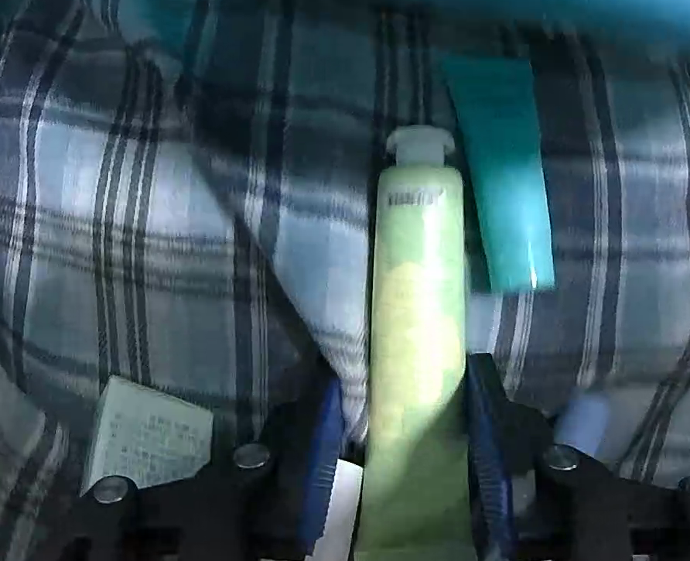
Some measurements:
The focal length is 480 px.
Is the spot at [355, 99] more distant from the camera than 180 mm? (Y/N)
N

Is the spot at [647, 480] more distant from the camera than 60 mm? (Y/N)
Y

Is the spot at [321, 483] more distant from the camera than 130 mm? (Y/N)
N

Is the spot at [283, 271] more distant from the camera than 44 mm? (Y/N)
Y

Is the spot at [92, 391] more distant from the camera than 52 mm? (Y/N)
Y

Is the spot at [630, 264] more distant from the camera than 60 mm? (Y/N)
Y

